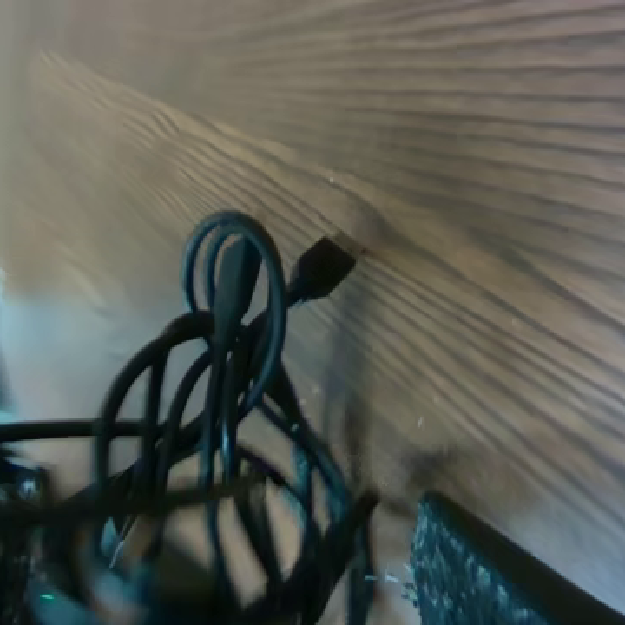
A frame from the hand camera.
[INFO] fingertip approach offset of the black plug near (325, 263): 0.139 metres
[INFO] the black plug near (325, 263) side relative to gripper (left/right): right
